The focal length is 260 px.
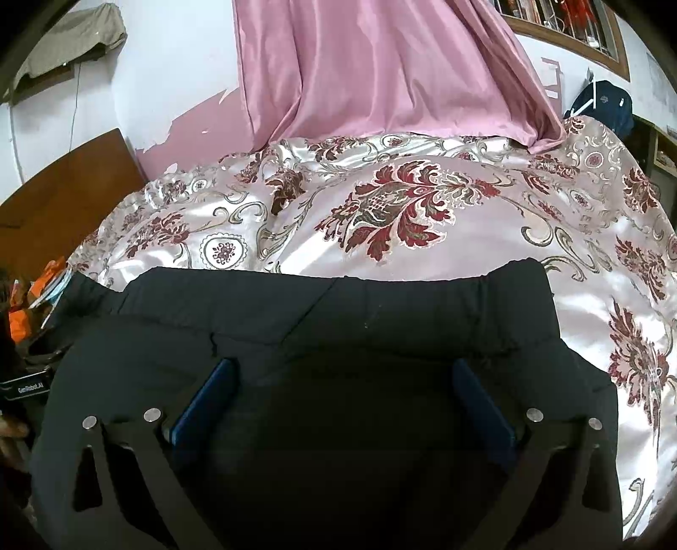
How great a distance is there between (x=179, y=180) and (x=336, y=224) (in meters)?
0.87

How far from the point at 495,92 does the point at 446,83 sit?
0.17 m

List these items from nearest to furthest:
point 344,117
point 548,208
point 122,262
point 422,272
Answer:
point 422,272 < point 548,208 < point 122,262 < point 344,117

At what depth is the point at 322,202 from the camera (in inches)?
12.19

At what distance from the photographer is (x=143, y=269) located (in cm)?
30.2

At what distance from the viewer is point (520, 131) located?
558 mm

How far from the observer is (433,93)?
618 mm

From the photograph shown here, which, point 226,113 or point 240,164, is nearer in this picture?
point 240,164

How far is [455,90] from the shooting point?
1.918 feet

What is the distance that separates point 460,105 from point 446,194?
708mm

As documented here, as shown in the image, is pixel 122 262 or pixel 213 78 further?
pixel 213 78

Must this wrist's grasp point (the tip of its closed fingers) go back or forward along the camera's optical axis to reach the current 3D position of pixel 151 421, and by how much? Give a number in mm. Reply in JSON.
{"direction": "back", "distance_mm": 71}

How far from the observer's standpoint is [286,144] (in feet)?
2.15

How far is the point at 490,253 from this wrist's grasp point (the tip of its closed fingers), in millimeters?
121

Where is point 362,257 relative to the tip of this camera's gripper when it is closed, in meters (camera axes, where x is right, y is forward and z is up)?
(0.018, 0.083, 0.060)

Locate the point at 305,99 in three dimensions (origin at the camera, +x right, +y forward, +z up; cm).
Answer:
(-11.8, 73.5, 64.9)

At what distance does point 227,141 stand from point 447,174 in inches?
42.07

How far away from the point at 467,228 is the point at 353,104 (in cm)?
83.4

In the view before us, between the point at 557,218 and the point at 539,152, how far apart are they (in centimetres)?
54.1

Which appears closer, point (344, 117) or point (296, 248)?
point (296, 248)

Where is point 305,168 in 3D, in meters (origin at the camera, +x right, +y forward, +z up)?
(-0.083, 0.593, 0.290)

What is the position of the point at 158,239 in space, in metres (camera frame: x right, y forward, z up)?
(-0.286, 0.338, 0.075)

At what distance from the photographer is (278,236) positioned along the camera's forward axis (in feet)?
1.11

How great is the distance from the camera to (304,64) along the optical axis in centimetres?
64.1

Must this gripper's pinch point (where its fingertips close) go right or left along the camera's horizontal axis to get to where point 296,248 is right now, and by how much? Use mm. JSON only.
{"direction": "left", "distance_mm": 47}

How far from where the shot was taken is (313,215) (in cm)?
30.2

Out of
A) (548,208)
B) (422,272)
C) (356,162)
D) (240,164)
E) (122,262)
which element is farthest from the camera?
(240,164)
